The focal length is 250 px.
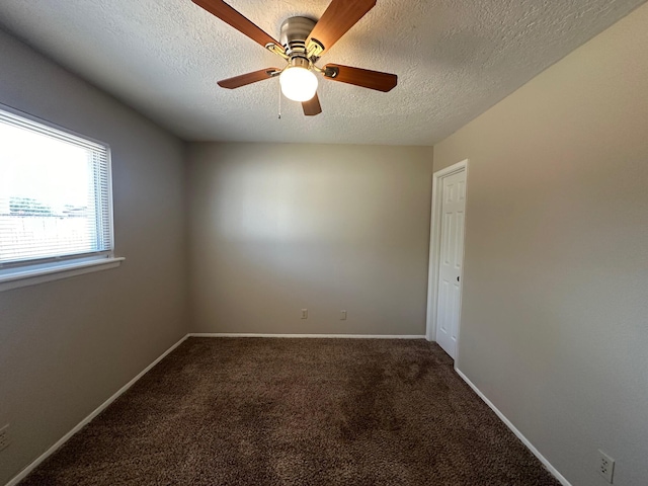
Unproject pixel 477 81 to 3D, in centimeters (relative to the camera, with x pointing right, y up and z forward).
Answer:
(104, 109, 167)

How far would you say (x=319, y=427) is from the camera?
1771 millimetres

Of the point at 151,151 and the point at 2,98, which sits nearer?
the point at 2,98

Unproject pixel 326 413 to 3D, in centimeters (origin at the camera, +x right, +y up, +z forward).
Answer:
(2, -132, 191)

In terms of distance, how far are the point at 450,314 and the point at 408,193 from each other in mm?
1517

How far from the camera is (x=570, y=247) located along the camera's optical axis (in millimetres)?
1383

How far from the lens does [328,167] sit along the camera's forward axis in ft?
10.1

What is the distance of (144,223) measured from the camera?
2.34 meters

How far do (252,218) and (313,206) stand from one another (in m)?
0.78

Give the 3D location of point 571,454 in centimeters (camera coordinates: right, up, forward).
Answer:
(138, -118, 137)

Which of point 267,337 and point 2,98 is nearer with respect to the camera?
point 2,98

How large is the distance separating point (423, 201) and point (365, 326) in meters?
1.77

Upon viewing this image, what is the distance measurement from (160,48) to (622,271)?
2.64m

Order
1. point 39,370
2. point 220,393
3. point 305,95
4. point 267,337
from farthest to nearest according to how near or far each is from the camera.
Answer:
point 267,337 → point 220,393 → point 39,370 → point 305,95

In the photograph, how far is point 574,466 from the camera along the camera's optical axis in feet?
4.45

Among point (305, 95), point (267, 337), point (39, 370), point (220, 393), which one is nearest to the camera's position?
point (305, 95)

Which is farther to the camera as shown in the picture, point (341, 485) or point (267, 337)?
point (267, 337)

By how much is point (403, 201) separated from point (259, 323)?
2.41 m

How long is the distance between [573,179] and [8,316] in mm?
3174

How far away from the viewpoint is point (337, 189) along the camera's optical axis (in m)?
3.10

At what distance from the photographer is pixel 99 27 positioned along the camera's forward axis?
4.12 feet

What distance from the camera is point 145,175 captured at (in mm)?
2344

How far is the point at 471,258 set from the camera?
2299 millimetres
